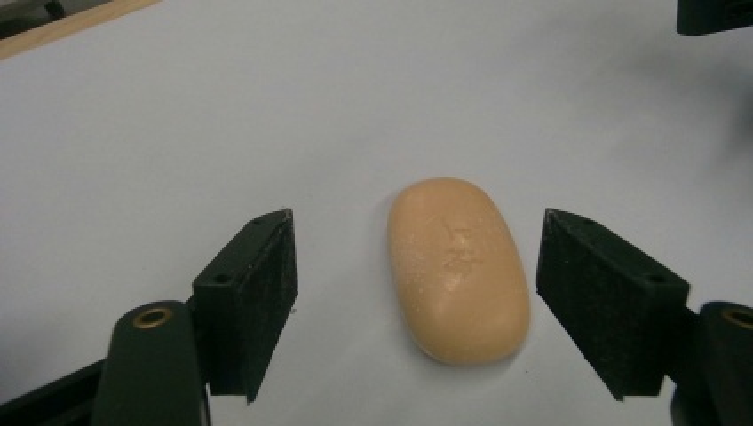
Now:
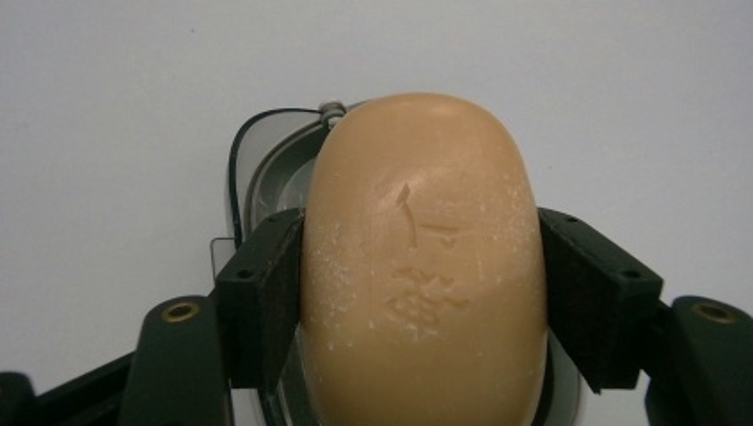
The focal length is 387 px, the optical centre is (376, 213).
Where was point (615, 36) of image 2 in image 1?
[236, 107]
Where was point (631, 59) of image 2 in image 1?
[247, 126]
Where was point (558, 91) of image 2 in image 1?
[167, 183]
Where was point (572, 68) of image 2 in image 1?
[187, 153]
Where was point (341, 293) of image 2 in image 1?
moved
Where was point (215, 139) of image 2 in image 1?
out of view
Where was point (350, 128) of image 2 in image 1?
moved
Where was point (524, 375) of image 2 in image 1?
moved
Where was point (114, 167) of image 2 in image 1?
out of view
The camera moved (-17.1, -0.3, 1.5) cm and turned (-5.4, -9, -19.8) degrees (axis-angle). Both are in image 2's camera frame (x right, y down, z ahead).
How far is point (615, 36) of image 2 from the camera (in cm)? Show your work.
In image 1: (236, 107)
Lens distortion: small
With the camera's turn undone = (236, 107) rotated by (5.4, 9, 19.8) degrees = (346, 40)
Shift in x = 346 - 615 = -269 px
Pixels from centre = 346 - 376 = -30 px
Depth = (focal length · move right - pixels from centre · move ahead) / shift = (387 · (-17.1) - (-30) · 1.5) / (-269) = (-6617.7 - (-45)) / (-269) = -6572.7 / (-269) = 24.4 cm
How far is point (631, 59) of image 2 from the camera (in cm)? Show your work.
In image 1: (247, 126)
Lens distortion: small
With the camera's turn undone = (247, 126) rotated by (5.4, 9, 19.8) degrees = (350, 62)
Shift in x = 350 - 631 = -281 px
Pixels from centre = 350 - 376 = -26 px
Depth = (focal length · move right - pixels from centre · move ahead) / shift = (387 · (-17.1) - (-26) · 1.5) / (-281) = (-6617.7 - (-39)) / (-281) = -6578.7 / (-281) = 23.4 cm
